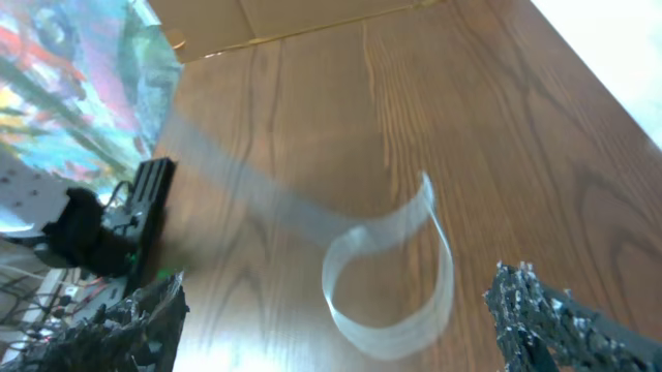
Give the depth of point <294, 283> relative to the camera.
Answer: 44.5 cm.
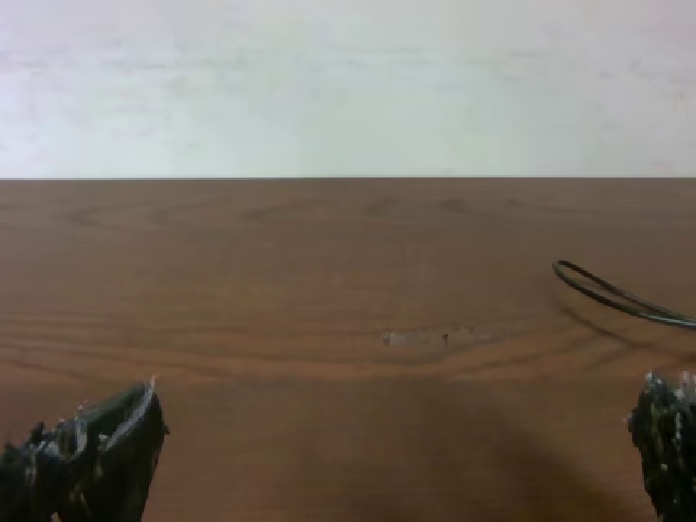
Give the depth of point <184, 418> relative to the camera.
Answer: 30.4 cm.
